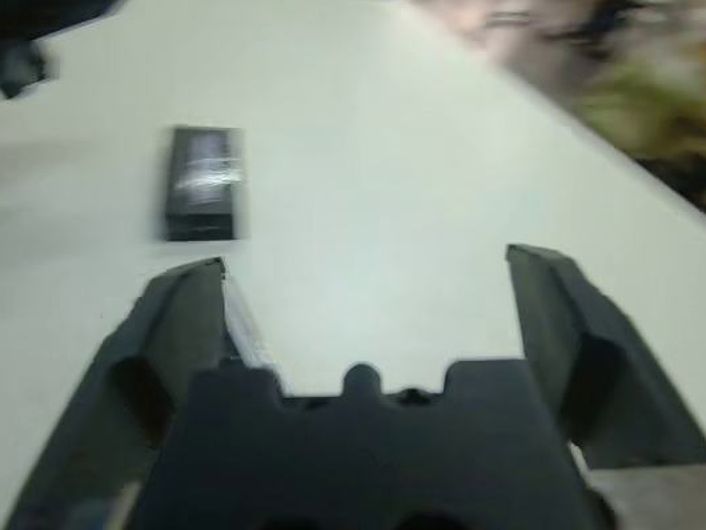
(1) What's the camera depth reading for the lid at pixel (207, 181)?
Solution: 0.299 m
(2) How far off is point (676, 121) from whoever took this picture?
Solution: 2.019 m
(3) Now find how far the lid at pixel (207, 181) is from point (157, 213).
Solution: 0.045 m
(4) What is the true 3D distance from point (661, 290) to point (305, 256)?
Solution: 0.331 m
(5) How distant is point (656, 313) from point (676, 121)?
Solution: 2.360 m
